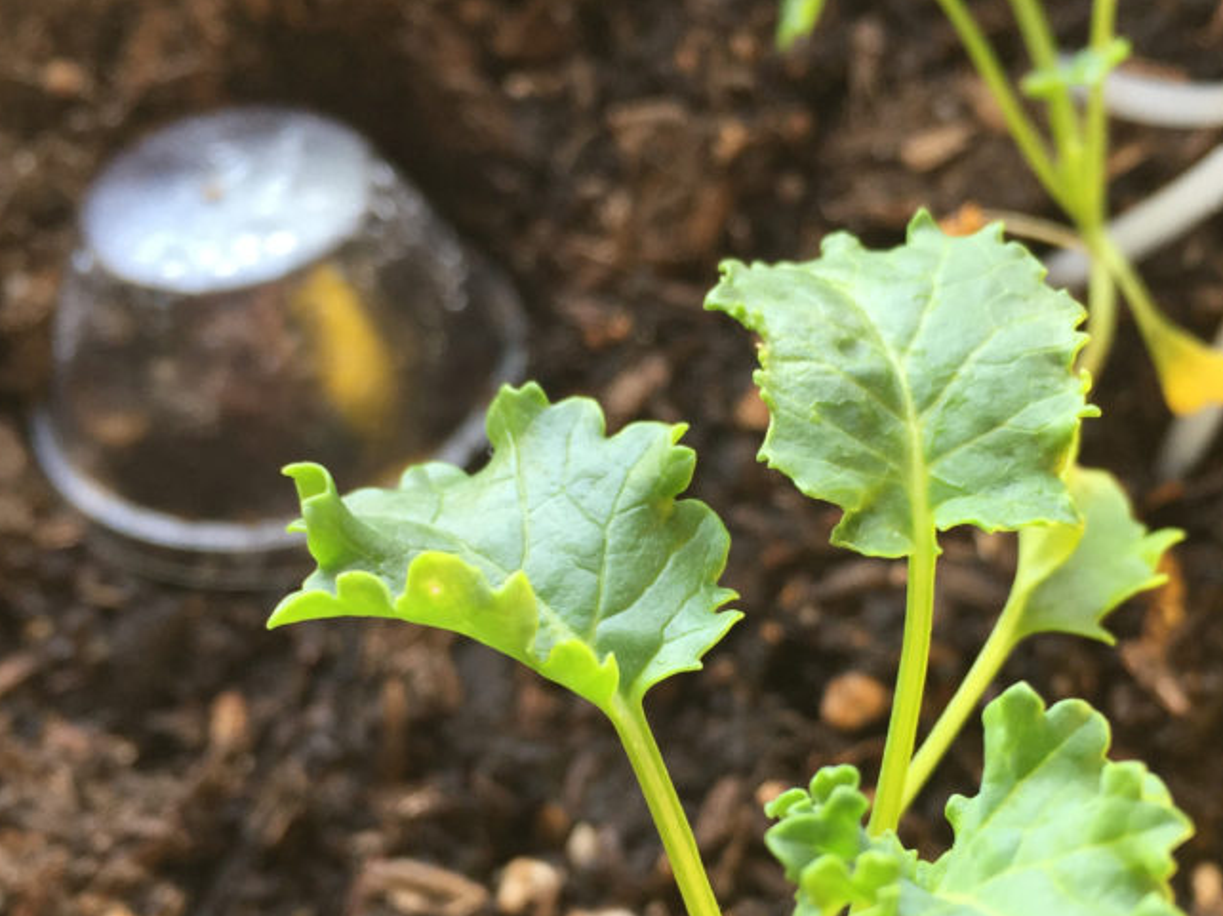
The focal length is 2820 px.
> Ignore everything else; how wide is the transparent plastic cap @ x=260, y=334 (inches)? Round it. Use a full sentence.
To grasp the transparent plastic cap @ x=260, y=334, the gripper must open about 2 inches.
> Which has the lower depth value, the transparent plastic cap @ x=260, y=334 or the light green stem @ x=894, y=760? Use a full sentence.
Between the light green stem @ x=894, y=760 and the transparent plastic cap @ x=260, y=334, the nearer to the camera turns out to be the light green stem.
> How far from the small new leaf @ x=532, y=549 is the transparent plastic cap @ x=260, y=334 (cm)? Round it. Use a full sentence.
The distance of the transparent plastic cap @ x=260, y=334 from the small new leaf @ x=532, y=549 is about 9 centimetres.
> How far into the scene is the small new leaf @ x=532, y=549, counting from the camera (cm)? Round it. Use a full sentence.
From the viewpoint of this photo, the small new leaf @ x=532, y=549 is 19 centimetres away.
